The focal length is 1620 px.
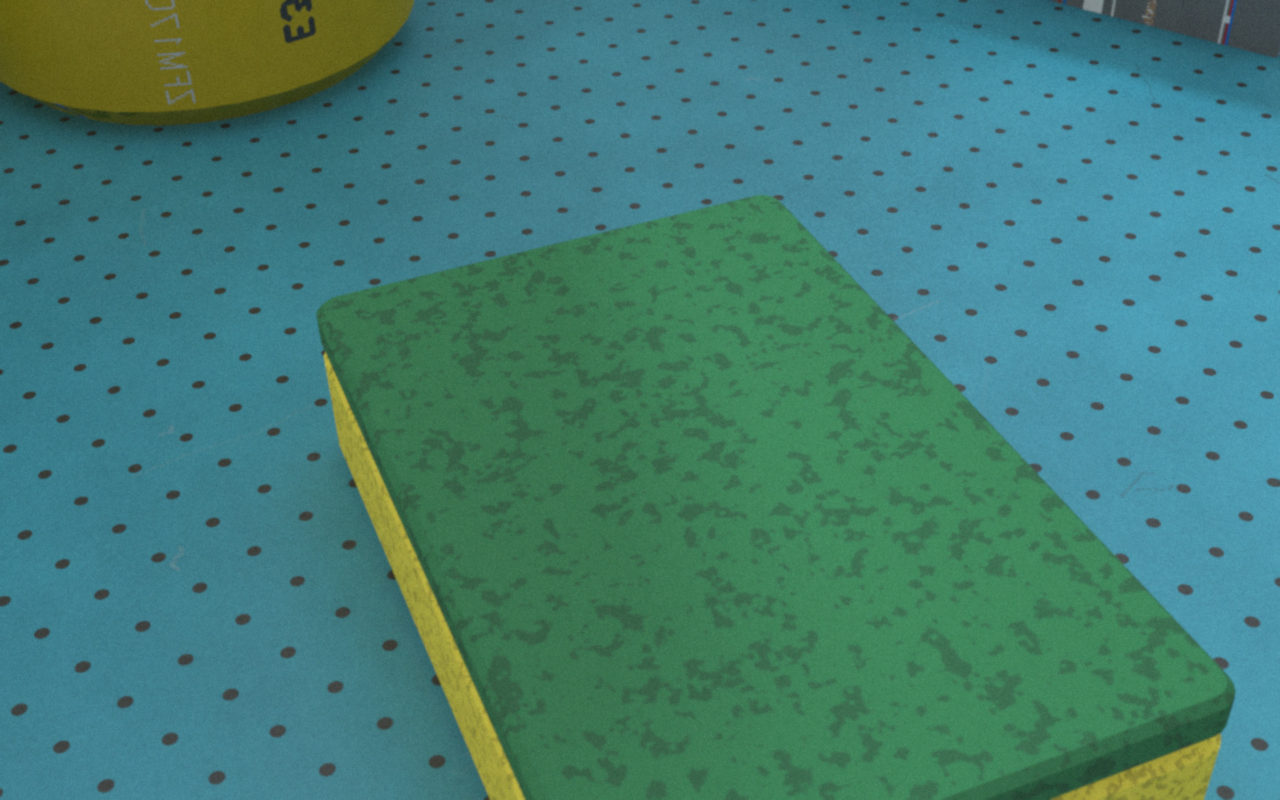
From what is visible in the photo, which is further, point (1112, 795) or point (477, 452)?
point (477, 452)

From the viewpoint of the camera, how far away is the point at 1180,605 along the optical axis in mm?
202

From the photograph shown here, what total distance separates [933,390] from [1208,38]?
16.5cm

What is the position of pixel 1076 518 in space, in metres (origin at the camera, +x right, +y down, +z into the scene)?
(0.048, 0.013, 0.179)

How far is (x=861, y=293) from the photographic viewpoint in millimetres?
214

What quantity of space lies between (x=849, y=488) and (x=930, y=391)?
0.021m

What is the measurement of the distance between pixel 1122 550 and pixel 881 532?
0.160 feet

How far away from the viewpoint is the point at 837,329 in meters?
0.208

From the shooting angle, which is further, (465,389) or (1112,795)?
(465,389)

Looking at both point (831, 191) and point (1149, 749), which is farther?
point (831, 191)

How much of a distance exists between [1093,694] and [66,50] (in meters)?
0.220

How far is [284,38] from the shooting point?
29.8 cm

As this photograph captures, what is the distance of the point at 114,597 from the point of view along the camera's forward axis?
0.681 feet

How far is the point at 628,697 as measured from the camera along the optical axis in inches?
6.29

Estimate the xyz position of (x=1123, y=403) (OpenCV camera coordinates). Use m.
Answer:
(0.070, 0.001, 0.234)

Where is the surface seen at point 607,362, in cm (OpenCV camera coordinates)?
(-0.4, -0.5, 20.3)

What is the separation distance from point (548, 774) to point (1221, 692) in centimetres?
6.6

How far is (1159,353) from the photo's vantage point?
24.3 centimetres

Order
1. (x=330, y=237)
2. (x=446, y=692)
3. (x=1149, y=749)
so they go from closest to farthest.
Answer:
1. (x=1149, y=749)
2. (x=446, y=692)
3. (x=330, y=237)

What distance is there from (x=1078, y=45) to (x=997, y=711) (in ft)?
0.665

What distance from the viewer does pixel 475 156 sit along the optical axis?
0.295 meters

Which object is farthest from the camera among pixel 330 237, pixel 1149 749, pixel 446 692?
pixel 330 237

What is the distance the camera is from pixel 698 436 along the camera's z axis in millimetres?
191
